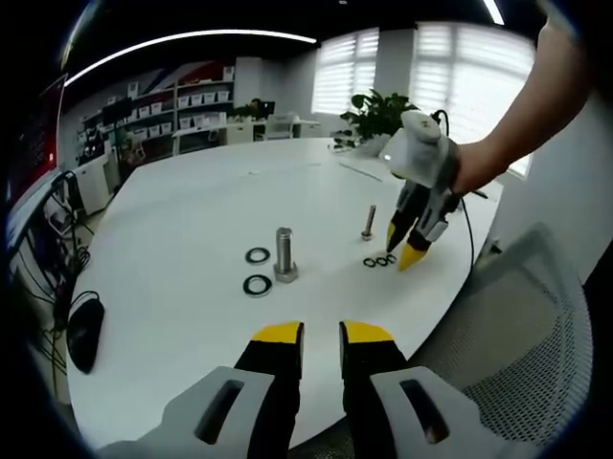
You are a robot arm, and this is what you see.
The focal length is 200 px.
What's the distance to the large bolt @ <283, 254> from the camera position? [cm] Around 23.0 cm.
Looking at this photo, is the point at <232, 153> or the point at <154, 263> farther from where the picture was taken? The point at <232, 153>.
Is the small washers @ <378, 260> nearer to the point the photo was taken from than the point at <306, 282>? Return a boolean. False
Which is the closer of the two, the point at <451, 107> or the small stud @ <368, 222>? The small stud @ <368, 222>.
